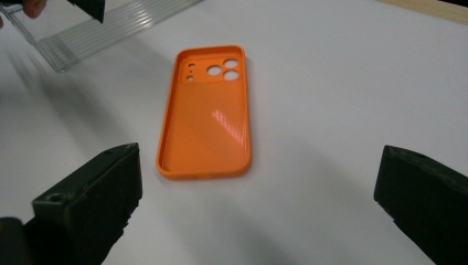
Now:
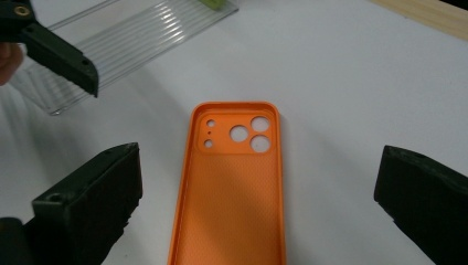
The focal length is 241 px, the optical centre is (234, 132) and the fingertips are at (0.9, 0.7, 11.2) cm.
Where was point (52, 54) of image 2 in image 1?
out of view
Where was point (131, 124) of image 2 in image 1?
[127, 74]
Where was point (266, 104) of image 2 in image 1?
[235, 46]
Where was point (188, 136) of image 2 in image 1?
[173, 71]
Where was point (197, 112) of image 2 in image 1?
[180, 56]
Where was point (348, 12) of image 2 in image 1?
out of view
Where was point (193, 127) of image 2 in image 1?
[177, 67]
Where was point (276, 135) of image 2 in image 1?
[243, 68]
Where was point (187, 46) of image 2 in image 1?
[171, 22]
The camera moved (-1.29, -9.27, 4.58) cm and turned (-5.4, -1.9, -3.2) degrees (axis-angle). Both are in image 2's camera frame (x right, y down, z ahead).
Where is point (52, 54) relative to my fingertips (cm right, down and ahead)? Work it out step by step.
In image 1: out of view, so can't triangulate
Estimated depth ≈ 12.6 cm
Right of the camera = (x - centre x) * depth / focal length = (52 - 234) * 12.6 / 241 = -9.5 cm
Down from the camera = (y - centre y) * depth / focal length = (54 - 132) * 12.6 / 241 = -4.1 cm
Offset = (right, down, depth) - fingertips = (-9.5, -4.1, 12.6) - (0.9, 0.7, 11.2) = (-10.4, -4.8, 1.4) cm
Would closing now pinch that exact spot? no
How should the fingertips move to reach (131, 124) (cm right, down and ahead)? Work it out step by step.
In image 1: (127, 74)
Lens distortion: small
Corrected for the turn = (127, 74) rotated by (5.4, 1.9, 3.2) degrees = (138, 45)
Disparity in y = 45 - 124 = -79 px
Pixels from centre = 45 - 132 = -87 px
Depth = (focal length * move down - pixels from centre * move ahead) / disparity = (241 * (-9.27) - (-87) * 4.58) / (-79) = (-2234.07 - (-398.46)) / (-79) = -1835.61 / (-79) = 23.2 cm
Right of the camera = (x - centre x) * depth / focal length = (131 - 234) * 23.2 / 241 = -9.9 cm
Down from the camera = (y - centre y) * depth / focal length = (124 - 132) * 23.2 / 241 = -0.8 cm
Offset = (right, down, depth) - fingertips = (-9.9, -0.8, 23.2) - (0.9, 0.7, 11.2) = (-10.8, -1.5, 12.0) cm
Would closing now pinch that exact spot? no
